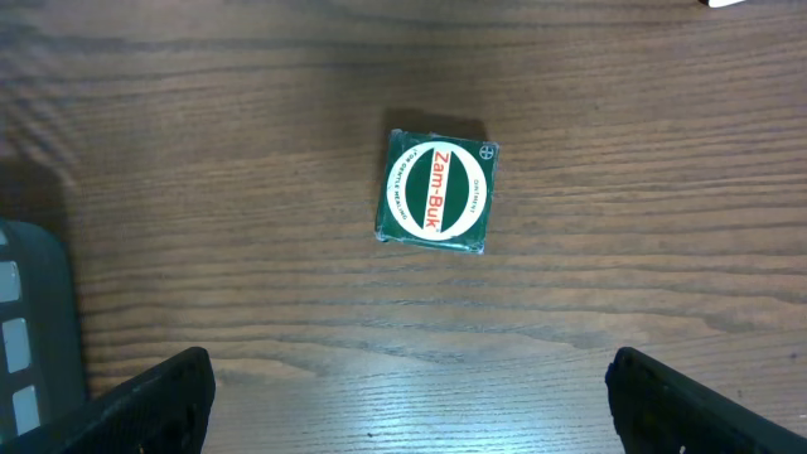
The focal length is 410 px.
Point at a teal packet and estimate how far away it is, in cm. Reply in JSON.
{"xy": [435, 202], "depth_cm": 23.0}
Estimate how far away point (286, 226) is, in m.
0.261
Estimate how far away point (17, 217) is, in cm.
27.0
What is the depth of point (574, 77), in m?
0.254
